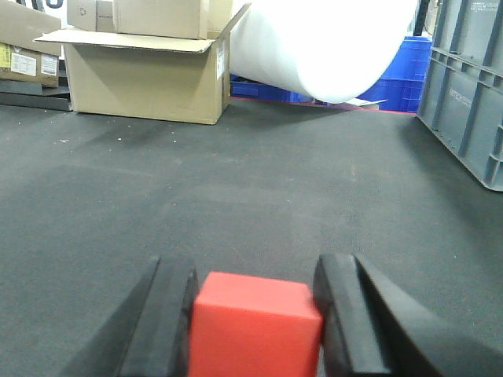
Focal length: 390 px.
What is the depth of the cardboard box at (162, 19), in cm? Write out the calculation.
True size ≈ 27.8 cm
Edges: (113, 19), (207, 19)
Size in pixels = 207 - 113 = 94 px
Distance = focal length · true size / size in pixels = 390 · 27.8 / 94 = 115.3 cm
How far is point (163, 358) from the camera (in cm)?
6.9
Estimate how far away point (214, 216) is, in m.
0.675
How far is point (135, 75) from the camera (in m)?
1.114
